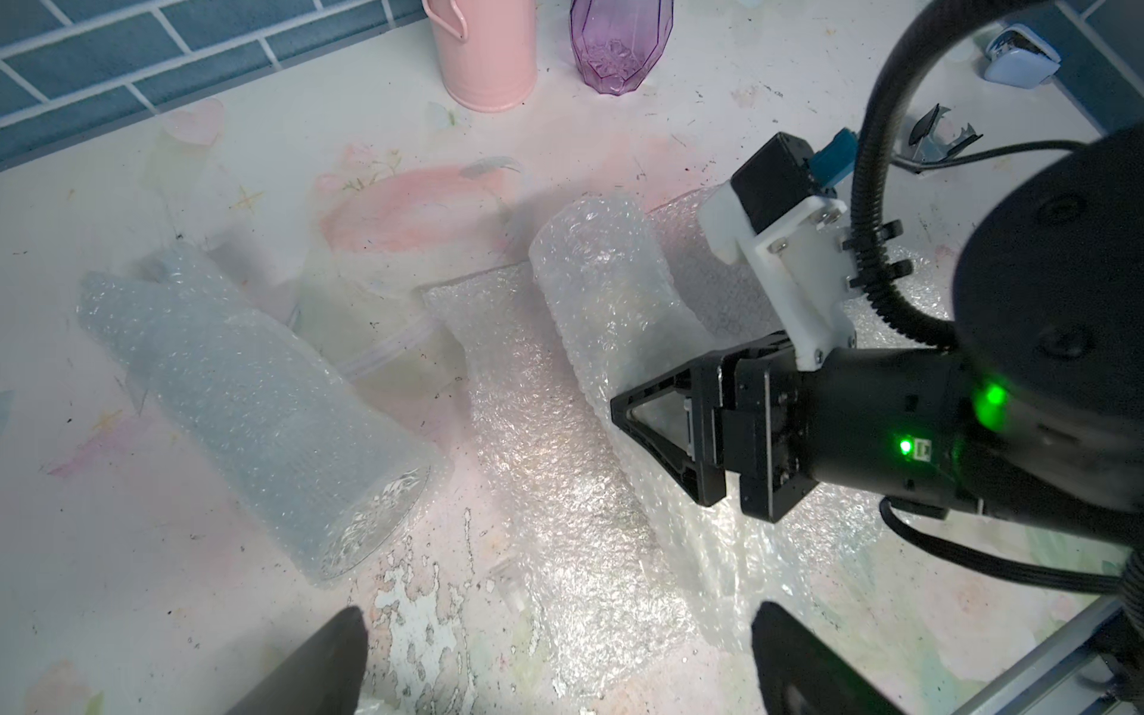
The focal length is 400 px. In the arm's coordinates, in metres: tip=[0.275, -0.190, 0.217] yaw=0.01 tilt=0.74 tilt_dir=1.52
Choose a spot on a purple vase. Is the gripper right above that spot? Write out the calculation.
Purple vase: pixel (601, 28)
Going straight down, the gripper lands at: (543, 535)
Offset right in the picture: about 0.045 m
Offset up in the picture: about 0.385 m
Picture right, in the arm's axes = (cos(yaw), sin(yaw)) = (cos(0.01), sin(0.01)) = (1.000, 0.010)
Picture up, in the arm's axes = (-sin(yaw), cos(yaw)) = (-0.010, 1.000)
Move = offset right * picture right + offset up * picture up = 0.045 * (1.000, 0.010) + 0.385 * (-0.010, 1.000) = (0.041, 0.385) m
Goal = tip + move = (0.275, -0.190) + (0.041, 0.385) = (0.316, 0.195) m
Distance to move = sqrt(0.041^2 + 0.385^2) = 0.387 m
Lined up (within 0.02 m)? 0.387 >= 0.02, so no
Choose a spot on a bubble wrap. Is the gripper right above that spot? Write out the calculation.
Bubble wrap: pixel (609, 604)
Going straight down, the gripper lands at: (543, 535)
Offset right in the picture: about 0.048 m
Offset up in the picture: about -0.044 m
Picture right, in the arm's axes = (cos(yaw), sin(yaw)) = (cos(0.01), sin(0.01)) = (1.000, 0.010)
Picture up, in the arm's axes = (-sin(yaw), cos(yaw)) = (-0.010, 1.000)
Move = offset right * picture right + offset up * picture up = 0.048 * (1.000, 0.010) + (-0.044) * (-0.010, 1.000) = (0.048, -0.044) m
Goal = tip + move = (0.275, -0.190) + (0.048, -0.044) = (0.323, -0.234) m
Distance to move = sqrt(0.048^2 + (-0.044)^2) = 0.065 m
Lined up (within 0.02 m)? 0.065 >= 0.02, so no
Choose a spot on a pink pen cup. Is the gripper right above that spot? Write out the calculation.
Pink pen cup: pixel (482, 31)
Going straight down, the gripper lands at: (543, 535)
Offset right in the picture: about -0.051 m
Offset up in the picture: about 0.355 m
Picture right, in the arm's axes = (cos(yaw), sin(yaw)) = (cos(0.01), sin(0.01)) = (1.000, 0.010)
Picture up, in the arm's axes = (-sin(yaw), cos(yaw)) = (-0.010, 1.000)
Move = offset right * picture right + offset up * picture up = -0.051 * (1.000, 0.010) + 0.355 * (-0.010, 1.000) = (-0.055, 0.354) m
Goal = tip + move = (0.275, -0.190) + (-0.055, 0.354) = (0.220, 0.164) m
Distance to move = sqrt((-0.055)^2 + 0.354^2) = 0.358 m
Lined up (within 0.02 m)? 0.358 >= 0.02, so no
